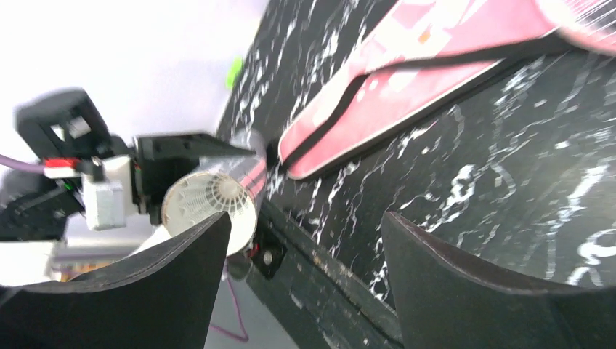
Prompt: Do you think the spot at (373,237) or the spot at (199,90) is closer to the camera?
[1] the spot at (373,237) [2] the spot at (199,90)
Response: [1] the spot at (373,237)

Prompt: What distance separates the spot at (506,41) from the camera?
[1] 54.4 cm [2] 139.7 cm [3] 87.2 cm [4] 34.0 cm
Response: [4] 34.0 cm

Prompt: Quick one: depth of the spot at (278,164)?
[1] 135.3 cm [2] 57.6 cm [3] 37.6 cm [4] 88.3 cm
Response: [2] 57.6 cm

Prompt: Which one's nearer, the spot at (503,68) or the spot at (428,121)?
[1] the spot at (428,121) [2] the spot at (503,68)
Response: [2] the spot at (503,68)

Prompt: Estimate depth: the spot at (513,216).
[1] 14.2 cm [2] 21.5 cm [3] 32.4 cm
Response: [3] 32.4 cm

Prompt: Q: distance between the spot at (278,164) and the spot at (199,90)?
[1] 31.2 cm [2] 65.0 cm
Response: [1] 31.2 cm

